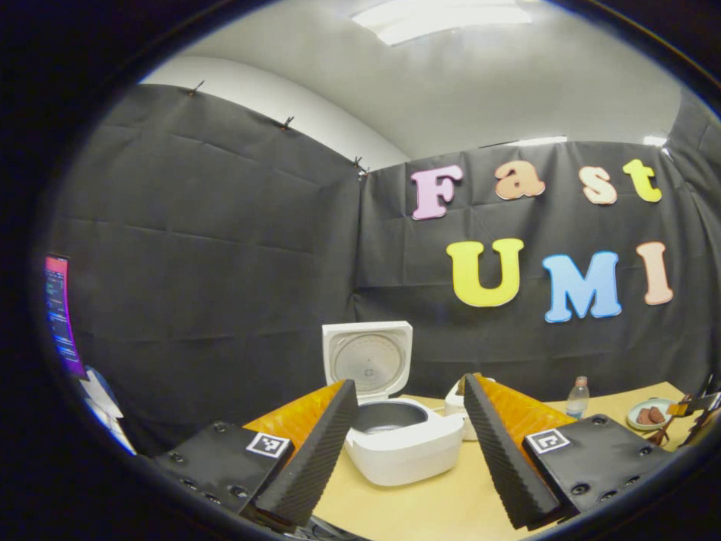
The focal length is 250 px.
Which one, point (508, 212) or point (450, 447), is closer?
point (450, 447)

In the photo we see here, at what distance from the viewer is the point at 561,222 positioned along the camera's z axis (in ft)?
2.534

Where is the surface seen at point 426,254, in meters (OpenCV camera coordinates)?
(0.328, -0.089, 1.174)

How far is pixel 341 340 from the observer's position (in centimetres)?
61.6

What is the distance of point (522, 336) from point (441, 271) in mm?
510

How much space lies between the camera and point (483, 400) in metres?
0.102

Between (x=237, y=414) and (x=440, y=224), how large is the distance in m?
1.410

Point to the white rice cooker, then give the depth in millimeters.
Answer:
(400, 446), 360 millimeters

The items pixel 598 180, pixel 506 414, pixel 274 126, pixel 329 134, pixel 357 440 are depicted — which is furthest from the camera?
pixel 329 134

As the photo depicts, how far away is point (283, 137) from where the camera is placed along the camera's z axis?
1.141 meters

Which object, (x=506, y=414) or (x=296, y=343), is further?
(x=296, y=343)

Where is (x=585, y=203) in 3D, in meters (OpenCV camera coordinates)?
(0.983, -0.363, 0.701)

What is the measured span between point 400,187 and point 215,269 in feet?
3.692

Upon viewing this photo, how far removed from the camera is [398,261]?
126.8 centimetres

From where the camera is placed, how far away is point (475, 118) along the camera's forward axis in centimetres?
222.0

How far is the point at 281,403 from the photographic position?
943 mm

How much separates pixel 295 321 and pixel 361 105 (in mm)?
3078

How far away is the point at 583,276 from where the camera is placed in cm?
67.8
